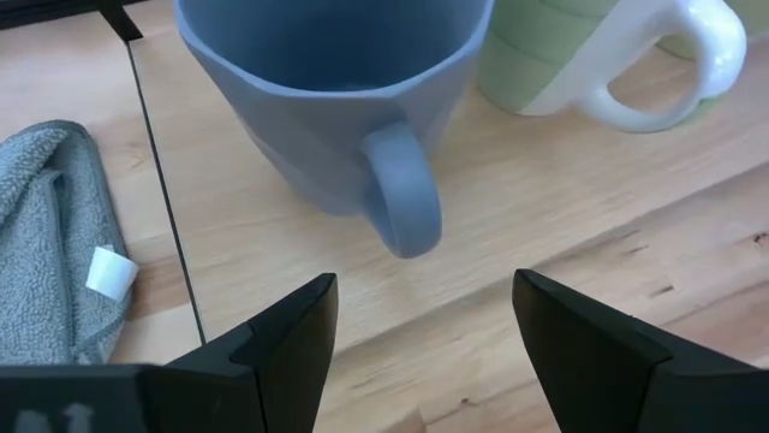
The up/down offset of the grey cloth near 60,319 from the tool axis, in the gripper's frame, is 5.6 centimeters down.
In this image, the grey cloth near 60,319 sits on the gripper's left.
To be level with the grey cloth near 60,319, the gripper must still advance 6.6 centimeters.
